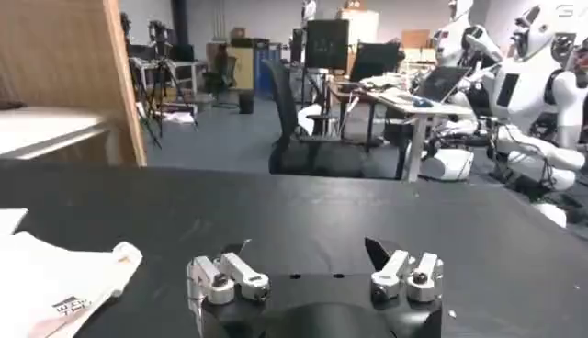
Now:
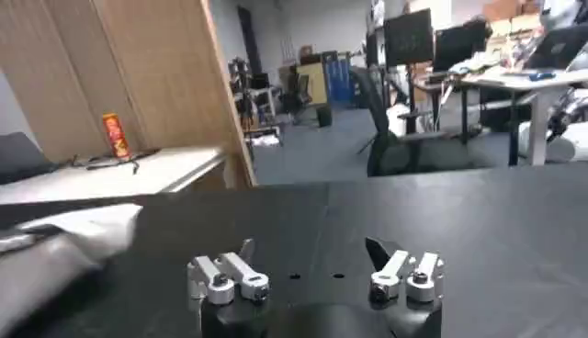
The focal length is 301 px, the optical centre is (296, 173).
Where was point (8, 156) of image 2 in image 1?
out of view
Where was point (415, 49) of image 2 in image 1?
[332, 55]
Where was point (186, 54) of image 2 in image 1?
[75, 0]
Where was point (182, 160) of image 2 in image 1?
[49, 123]
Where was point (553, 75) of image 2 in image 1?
[431, 105]
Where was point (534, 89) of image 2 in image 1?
[416, 113]
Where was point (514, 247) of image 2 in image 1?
[326, 252]
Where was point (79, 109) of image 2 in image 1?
out of view
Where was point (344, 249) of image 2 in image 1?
[174, 241]
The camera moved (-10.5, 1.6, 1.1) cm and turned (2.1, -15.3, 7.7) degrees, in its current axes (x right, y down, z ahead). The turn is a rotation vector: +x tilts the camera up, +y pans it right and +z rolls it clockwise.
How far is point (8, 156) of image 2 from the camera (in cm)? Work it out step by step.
Same point in image 1: out of view, so can't triangulate
Depth by eye ≈ 134.8 cm
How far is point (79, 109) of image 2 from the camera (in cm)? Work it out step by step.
Same point in image 1: out of view, so can't triangulate
Depth by eye ≈ 170.1 cm
